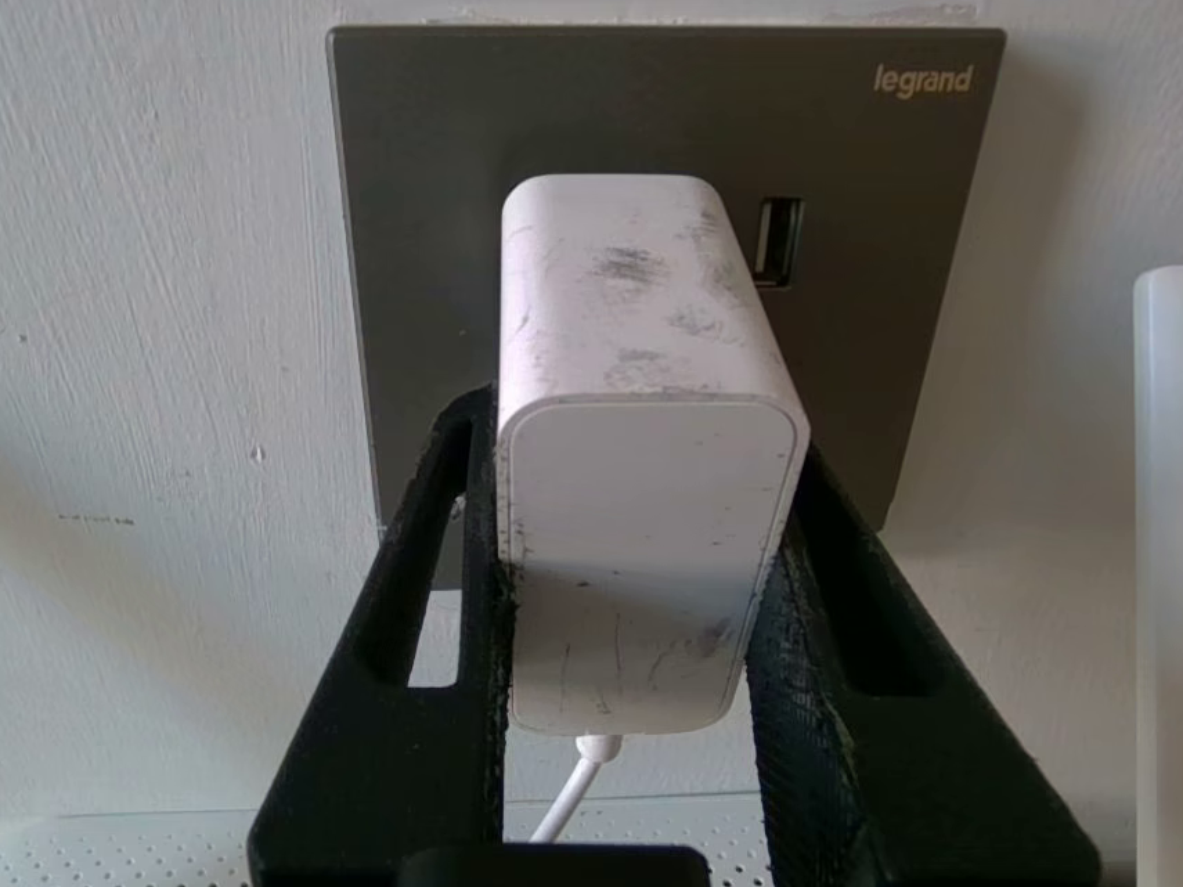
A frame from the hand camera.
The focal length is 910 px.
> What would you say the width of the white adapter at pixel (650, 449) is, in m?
roughly 0.031 m
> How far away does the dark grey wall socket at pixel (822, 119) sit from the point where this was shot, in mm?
121 mm.
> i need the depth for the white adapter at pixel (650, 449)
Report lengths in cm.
The camera is 9.1 cm from the white adapter at pixel (650, 449).
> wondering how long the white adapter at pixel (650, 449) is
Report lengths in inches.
2.9 in.
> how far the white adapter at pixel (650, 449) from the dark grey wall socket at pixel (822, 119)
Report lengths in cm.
Somewhere around 6.0 cm.
